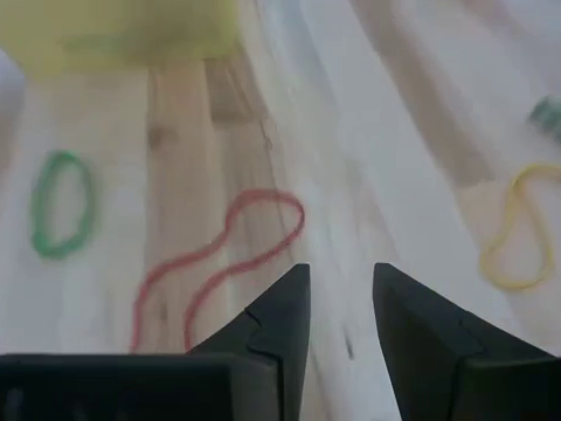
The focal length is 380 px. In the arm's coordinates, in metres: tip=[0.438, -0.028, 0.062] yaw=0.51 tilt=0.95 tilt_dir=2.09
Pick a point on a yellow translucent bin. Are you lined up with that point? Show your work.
Yellow translucent bin: pixel (60, 35)
Where the gripper would land if lowered straight down: (333, 349)
Gap right in the picture ~ -0.185 m
Gap up in the picture ~ 0.206 m
Picture right, in the arm's axes = (cos(yaw), sin(yaw)) = (cos(0.51), sin(0.51)) = (0.873, 0.488)
Picture up, in the arm's axes = (-sin(yaw), cos(yaw)) = (-0.488, 0.873)
Move = gap right * picture right + gap up * picture up = -0.185 * (0.873, 0.488) + 0.206 * (-0.488, 0.873) = (-0.262, 0.090) m
Goal = tip + move = (0.438, -0.028) + (-0.262, 0.090) = (0.176, 0.062) m
Distance to move = sqrt((-0.262)**2 + 0.090**2) = 0.277 m
Lined up (within 0.02 m)? 0.277 >= 0.02, so no
